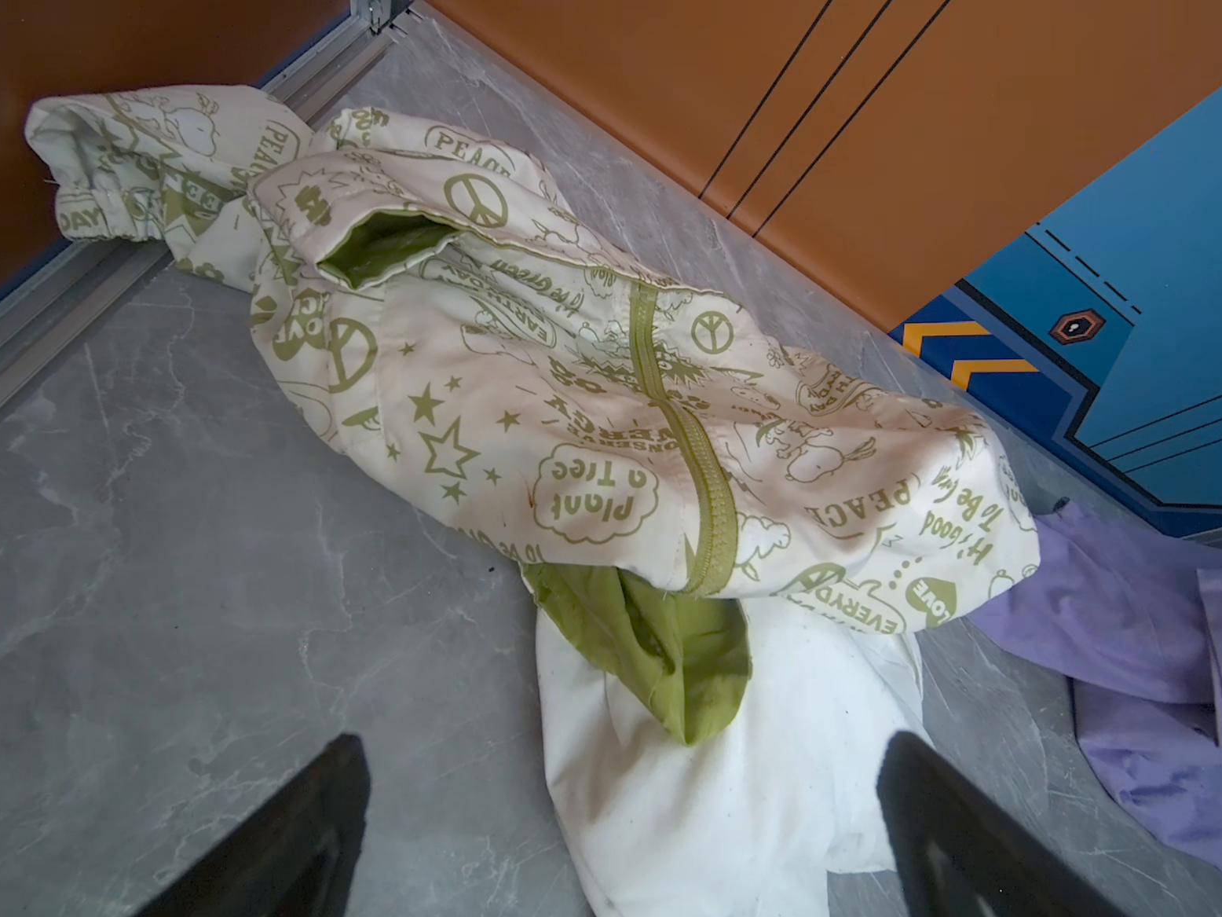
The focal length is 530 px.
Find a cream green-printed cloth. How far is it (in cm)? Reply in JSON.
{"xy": [566, 397], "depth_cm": 23.1}
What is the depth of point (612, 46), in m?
0.484
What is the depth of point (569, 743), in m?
0.271
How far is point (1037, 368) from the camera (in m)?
0.626
